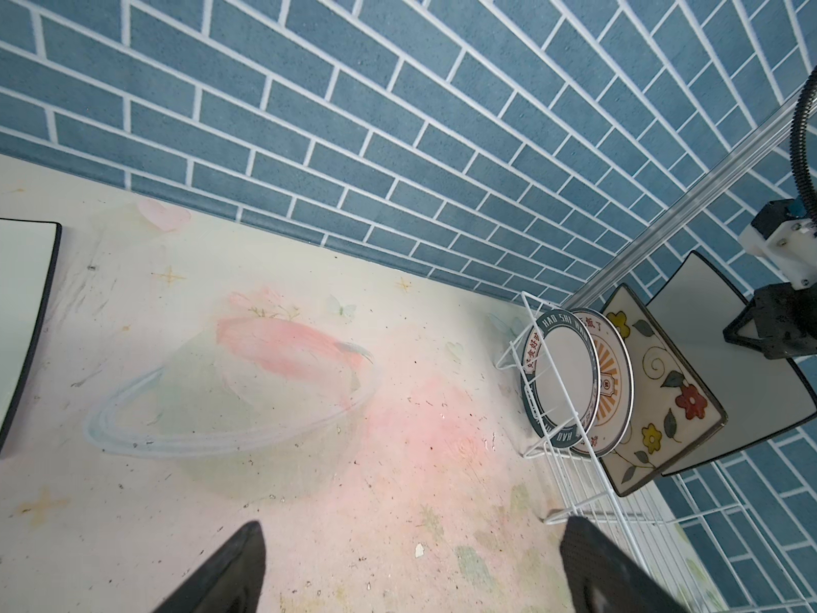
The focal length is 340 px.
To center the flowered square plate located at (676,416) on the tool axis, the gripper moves 0.32 metres to the right and 0.18 metres down.
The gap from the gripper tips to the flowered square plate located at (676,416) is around 0.45 metres.
